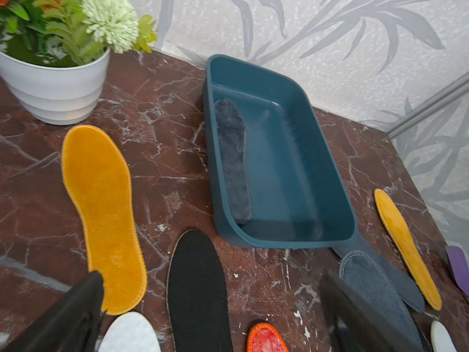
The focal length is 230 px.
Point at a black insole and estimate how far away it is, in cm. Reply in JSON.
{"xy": [198, 303], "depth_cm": 27.9}
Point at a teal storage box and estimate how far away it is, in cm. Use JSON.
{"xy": [303, 212], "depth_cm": 42.6}
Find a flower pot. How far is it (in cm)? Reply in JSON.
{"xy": [58, 94], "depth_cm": 26.4}
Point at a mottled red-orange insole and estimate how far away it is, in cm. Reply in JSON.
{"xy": [265, 344], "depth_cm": 28.7}
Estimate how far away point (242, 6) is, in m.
0.470
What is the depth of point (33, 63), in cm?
26.8
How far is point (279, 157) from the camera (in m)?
0.473
